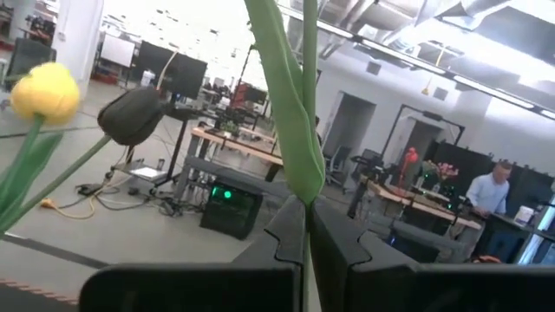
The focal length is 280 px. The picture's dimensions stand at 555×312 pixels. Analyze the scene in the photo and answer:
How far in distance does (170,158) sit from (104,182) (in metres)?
0.86

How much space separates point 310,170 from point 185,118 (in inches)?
119.52

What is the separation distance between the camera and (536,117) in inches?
145.40

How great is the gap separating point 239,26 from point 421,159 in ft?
9.40

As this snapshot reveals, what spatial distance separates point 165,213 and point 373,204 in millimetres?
2307

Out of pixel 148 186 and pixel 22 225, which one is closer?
pixel 22 225

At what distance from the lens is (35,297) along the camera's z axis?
1.41 meters

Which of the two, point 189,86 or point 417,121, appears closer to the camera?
point 189,86

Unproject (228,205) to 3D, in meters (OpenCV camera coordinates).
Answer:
(-0.478, 0.471, 2.712)

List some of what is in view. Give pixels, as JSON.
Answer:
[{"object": "green stem", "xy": [305, 130]}]

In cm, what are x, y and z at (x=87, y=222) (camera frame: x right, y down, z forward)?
(-146.4, 50.1, 213.9)

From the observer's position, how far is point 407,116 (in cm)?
373.4

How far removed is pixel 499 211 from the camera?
3256 mm

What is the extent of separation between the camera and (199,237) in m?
2.49

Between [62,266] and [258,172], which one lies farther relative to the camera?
[258,172]

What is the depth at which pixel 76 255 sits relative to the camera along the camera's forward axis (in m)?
1.78

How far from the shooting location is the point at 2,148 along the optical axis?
2742mm

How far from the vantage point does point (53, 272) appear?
5.238 ft
